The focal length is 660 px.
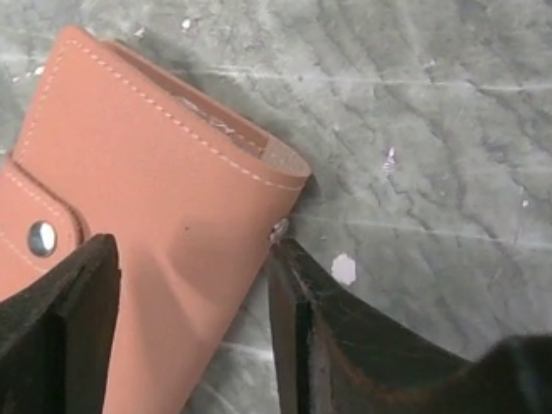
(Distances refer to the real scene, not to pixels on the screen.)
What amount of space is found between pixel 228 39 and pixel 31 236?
75mm

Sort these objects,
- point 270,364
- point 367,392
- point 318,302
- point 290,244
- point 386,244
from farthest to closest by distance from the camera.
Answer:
1. point 270,364
2. point 386,244
3. point 290,244
4. point 318,302
5. point 367,392

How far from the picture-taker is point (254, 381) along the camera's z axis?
0.616 feet

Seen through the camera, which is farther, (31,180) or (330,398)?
(31,180)

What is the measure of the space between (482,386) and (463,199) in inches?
4.74

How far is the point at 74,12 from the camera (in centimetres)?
18.5

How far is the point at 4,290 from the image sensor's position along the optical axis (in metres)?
0.19

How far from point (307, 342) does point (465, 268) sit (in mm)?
79

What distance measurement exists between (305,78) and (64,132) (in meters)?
0.06

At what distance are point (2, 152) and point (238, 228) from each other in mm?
98

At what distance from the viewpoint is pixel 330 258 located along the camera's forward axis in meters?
0.17

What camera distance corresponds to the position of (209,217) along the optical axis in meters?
0.16

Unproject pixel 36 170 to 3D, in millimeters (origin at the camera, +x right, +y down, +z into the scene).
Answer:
(-66, -10, 176)

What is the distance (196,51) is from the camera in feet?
0.57

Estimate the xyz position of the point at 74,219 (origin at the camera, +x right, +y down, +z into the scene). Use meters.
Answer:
(-0.053, 0.003, 0.170)

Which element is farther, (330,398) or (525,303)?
(525,303)

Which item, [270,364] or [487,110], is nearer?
[487,110]

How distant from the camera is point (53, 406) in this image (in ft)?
0.29

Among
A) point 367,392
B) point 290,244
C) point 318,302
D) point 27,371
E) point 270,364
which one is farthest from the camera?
point 270,364

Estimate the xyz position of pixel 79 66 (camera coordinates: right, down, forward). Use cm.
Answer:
(-5.0, -3.6, 16.4)

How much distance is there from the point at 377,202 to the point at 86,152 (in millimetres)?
74

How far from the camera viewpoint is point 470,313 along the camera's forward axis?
161mm

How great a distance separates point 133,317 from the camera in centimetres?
17.1
